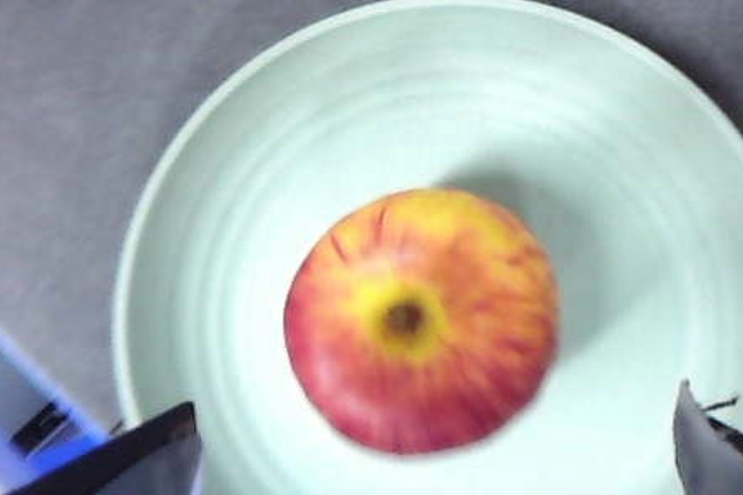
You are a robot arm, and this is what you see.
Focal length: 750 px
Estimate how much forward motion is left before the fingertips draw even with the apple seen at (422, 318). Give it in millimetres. 45 mm
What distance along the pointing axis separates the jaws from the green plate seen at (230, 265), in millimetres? 109 mm
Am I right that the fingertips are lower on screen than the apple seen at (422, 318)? Yes
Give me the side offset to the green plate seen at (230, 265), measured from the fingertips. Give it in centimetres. Left: 6.7 cm
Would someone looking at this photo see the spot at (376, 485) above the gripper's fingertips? No
